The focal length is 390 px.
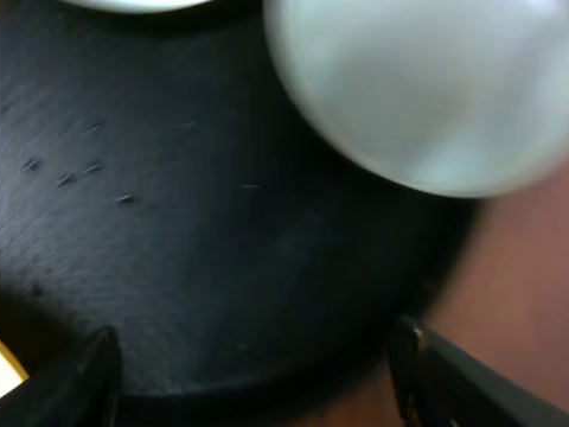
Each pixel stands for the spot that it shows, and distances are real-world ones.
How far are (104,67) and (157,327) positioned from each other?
0.129 metres

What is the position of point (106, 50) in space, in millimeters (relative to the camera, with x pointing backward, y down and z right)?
(-180, -80, -88)

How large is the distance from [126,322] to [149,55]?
0.132 meters

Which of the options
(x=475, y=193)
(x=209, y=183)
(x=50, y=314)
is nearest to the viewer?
(x=50, y=314)

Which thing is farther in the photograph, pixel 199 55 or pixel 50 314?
pixel 199 55

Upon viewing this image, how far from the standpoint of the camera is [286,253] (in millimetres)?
207

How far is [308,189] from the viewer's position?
217 mm

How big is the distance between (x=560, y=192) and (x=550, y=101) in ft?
0.228

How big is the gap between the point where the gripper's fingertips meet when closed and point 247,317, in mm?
102

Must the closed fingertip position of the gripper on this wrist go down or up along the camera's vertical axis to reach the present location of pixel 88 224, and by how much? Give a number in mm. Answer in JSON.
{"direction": "up", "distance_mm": 29}

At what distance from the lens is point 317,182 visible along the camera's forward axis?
22.0cm

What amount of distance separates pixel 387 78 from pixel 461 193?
8.4 centimetres

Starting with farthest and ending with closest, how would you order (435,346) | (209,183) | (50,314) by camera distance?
(209,183) > (50,314) > (435,346)

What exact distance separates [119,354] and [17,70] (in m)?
0.139

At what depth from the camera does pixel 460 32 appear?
0.256 m

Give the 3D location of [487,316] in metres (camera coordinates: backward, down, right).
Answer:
(-0.255, 0.065, 0.127)

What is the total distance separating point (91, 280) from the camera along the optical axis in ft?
0.548

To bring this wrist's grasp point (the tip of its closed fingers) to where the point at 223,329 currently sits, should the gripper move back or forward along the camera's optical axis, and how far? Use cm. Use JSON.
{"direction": "forward", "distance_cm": 9.4}

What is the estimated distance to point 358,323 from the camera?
223 millimetres

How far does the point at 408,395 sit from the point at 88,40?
0.643ft

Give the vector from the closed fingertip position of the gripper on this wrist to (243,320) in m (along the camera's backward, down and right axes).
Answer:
(-0.099, 0.020, -0.011)

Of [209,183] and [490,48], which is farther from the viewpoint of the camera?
[490,48]

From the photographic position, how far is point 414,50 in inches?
9.64

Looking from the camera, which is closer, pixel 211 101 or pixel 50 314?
pixel 50 314

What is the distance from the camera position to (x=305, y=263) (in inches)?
8.31

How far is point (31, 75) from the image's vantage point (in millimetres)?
166

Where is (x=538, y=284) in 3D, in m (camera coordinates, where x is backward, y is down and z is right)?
(-0.275, 0.047, 0.169)
